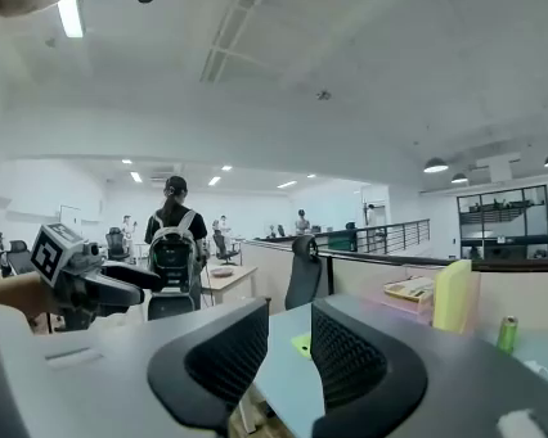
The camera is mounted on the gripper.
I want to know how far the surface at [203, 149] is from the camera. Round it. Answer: 257 centimetres
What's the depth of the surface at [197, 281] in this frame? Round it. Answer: 137 centimetres
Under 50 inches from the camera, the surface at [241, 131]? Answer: No
